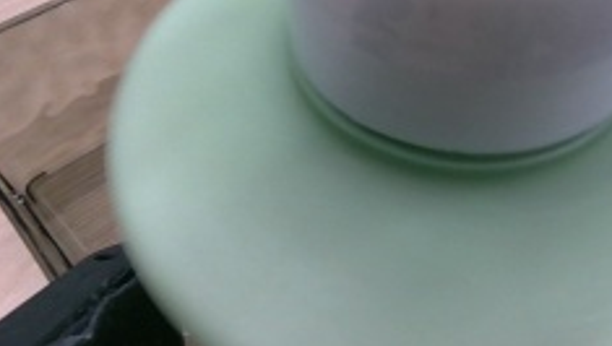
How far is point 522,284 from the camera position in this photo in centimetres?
5.8

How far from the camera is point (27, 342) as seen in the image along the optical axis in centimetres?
6.6

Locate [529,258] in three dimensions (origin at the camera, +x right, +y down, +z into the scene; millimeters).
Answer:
(25, 9, 59)

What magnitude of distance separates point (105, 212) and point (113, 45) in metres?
0.078

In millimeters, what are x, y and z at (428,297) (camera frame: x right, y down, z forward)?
(12, 12, 52)

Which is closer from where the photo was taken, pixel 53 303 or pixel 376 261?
pixel 376 261

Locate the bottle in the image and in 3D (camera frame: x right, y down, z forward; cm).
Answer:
(449,277), at (1.6, 1.1, 5.9)

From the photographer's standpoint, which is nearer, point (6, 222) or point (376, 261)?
point (376, 261)

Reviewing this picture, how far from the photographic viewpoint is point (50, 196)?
0.962 ft

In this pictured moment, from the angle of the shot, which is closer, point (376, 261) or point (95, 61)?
point (376, 261)

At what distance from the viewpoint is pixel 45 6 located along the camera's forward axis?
0.846ft

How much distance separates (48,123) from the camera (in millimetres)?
288

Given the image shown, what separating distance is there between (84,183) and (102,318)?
238 mm

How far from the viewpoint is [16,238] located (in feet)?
0.931

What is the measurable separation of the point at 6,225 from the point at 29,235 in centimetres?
10.6

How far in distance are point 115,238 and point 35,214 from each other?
0.139ft

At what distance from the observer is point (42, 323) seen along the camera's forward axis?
0.229 feet

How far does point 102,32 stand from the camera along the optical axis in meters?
0.278
